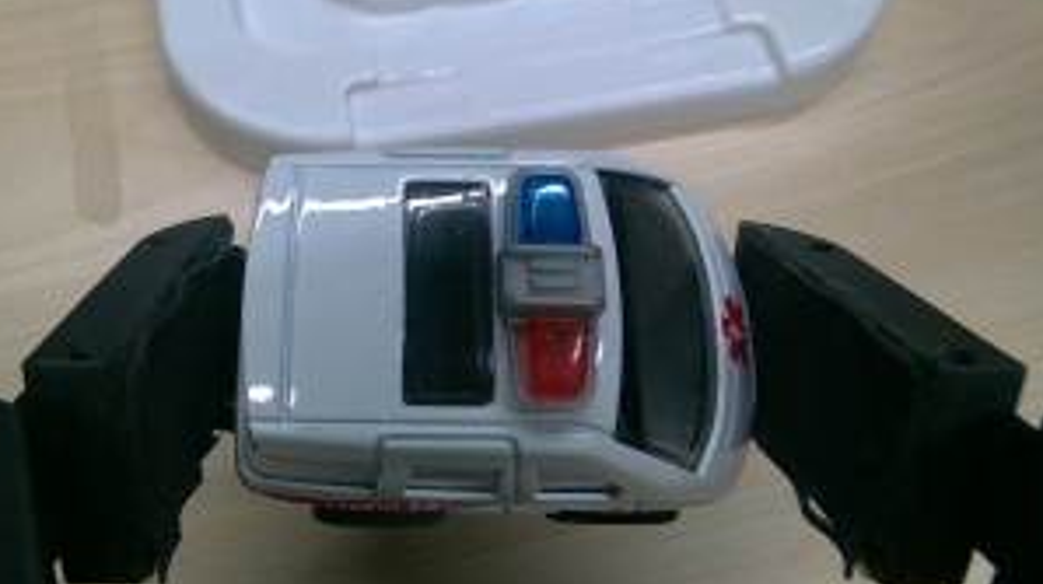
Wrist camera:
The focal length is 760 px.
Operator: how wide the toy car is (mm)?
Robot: 54
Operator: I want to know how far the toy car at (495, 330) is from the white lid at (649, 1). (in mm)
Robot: 123
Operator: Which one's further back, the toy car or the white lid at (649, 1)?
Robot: white lid
